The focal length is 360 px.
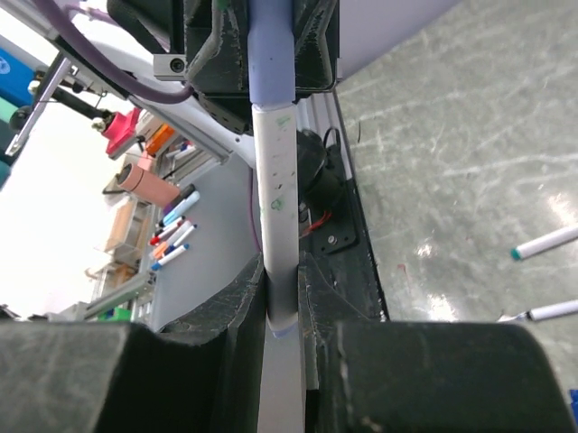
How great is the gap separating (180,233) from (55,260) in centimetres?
191.1

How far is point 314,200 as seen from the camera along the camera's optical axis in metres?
0.52

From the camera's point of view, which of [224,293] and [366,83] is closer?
[224,293]

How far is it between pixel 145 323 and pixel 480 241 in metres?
0.66

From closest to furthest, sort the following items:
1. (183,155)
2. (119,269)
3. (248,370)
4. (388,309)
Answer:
(248,370)
(388,309)
(183,155)
(119,269)

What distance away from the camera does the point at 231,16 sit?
0.276 feet

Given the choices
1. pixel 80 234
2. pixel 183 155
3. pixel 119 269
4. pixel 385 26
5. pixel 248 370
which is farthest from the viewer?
pixel 80 234

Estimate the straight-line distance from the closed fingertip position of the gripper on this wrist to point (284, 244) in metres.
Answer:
0.03

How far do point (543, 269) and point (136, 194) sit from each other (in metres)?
0.80

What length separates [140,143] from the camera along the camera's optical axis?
43.19 inches

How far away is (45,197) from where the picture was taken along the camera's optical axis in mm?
2262

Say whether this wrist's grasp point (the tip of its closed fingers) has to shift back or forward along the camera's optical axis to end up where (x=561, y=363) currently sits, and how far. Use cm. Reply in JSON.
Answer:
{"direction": "forward", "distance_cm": 16.1}

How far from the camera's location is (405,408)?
2.9cm

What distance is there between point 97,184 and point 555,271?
109.58 inches

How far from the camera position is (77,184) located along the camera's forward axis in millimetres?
2435

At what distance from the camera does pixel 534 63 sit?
1.492 feet

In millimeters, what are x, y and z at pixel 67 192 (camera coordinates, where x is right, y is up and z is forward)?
(-1541, 149, 2368)

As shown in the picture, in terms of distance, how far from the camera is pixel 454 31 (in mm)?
566

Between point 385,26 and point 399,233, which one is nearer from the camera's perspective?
point 399,233

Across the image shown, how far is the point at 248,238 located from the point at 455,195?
359mm

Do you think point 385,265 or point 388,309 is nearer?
point 388,309

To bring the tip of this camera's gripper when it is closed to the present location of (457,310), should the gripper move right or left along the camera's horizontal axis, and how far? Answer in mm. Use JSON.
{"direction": "right", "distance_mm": 180}

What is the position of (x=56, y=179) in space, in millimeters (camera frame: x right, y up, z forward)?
(-1594, 231, 2337)

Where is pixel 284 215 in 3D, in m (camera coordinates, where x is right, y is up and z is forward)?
(-0.004, 0.000, 0.115)

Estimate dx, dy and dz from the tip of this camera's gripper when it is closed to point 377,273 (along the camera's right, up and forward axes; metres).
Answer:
(0.112, -0.059, 0.313)

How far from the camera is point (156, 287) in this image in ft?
2.54
